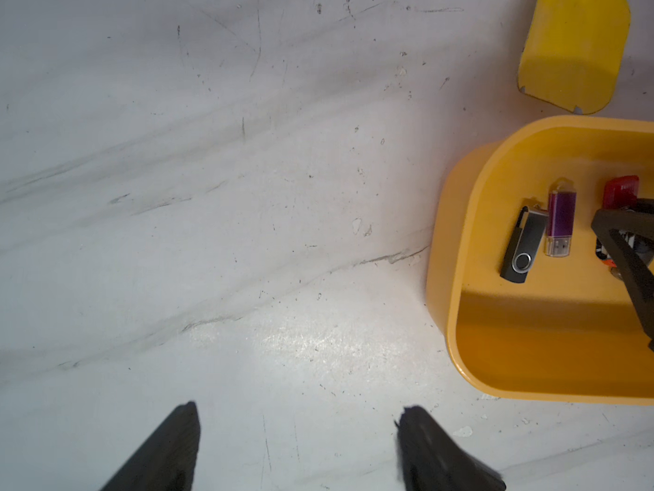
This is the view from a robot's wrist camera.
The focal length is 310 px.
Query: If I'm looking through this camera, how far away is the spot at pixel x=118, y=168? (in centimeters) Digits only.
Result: 22.2
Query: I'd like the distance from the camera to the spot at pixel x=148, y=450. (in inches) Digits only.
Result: 2.8
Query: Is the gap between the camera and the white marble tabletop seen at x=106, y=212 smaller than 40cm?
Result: yes
